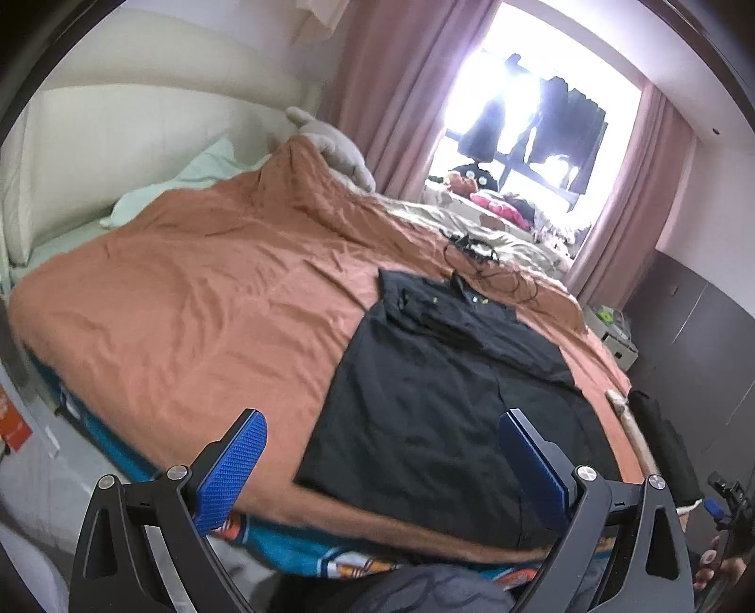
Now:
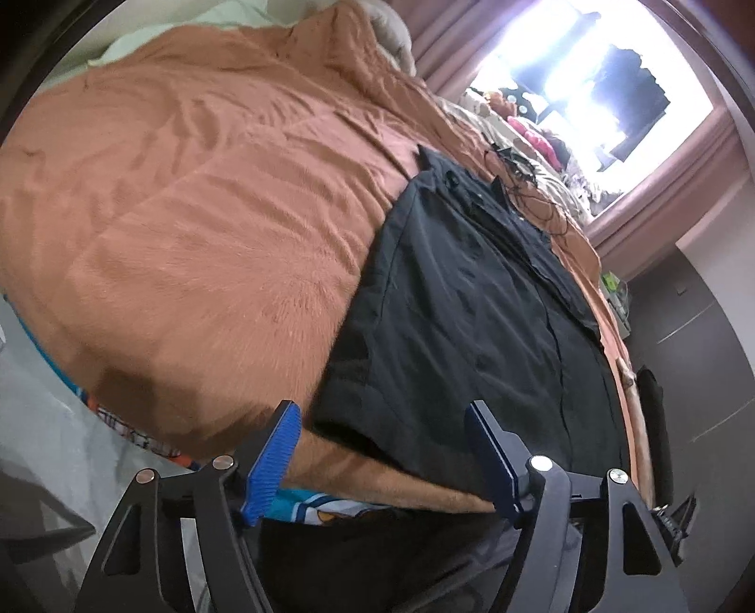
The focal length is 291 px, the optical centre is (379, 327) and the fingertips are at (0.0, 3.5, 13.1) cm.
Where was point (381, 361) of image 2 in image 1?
[331, 450]
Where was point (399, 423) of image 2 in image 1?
[345, 480]
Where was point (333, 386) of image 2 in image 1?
[305, 464]
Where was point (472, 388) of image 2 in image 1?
[400, 459]
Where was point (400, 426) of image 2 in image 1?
[346, 482]
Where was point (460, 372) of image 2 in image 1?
[390, 449]
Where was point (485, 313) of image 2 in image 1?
[423, 405]
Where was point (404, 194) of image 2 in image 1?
[357, 332]
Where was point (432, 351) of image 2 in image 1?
[368, 440]
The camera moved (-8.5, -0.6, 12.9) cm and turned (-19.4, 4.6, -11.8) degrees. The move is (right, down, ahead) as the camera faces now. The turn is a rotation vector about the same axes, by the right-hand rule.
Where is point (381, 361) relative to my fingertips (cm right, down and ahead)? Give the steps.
Same point in image 1: (331, 450)
Lens distortion: too large to triangulate
Estimated depth ≈ 15.9 cm
Right of the camera = (x - centre x) × depth / focal length = (381 - 379) × 15.9 / 291 = 0.1 cm
Down from the camera = (y - centre y) × depth / focal length = (361 - 327) × 15.9 / 291 = 1.9 cm
From the fingertips = (right, down, depth) - fingertips = (0.1, 1.9, 15.9) - (0.0, 3.5, 13.1) = (0.1, -1.6, 2.8) cm
Would closing now pinch that exact spot? no
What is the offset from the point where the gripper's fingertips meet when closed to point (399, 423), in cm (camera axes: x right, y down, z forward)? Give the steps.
Same point in image 1: (345, 480)
Lens distortion: too large to triangulate
Estimated depth ≈ 14.8 cm
Right of the camera = (x - centre x) × depth / focal length = (399 - 379) × 14.8 / 291 = 1.0 cm
Down from the camera = (y - centre y) × depth / focal length = (423 - 327) × 14.8 / 291 = 4.9 cm
From the fingertips = (right, down, depth) - fingertips = (1.0, 4.9, 14.8) - (0.0, 3.5, 13.1) = (1.0, 1.4, 1.7) cm
Would closing now pinch that exact spot? no
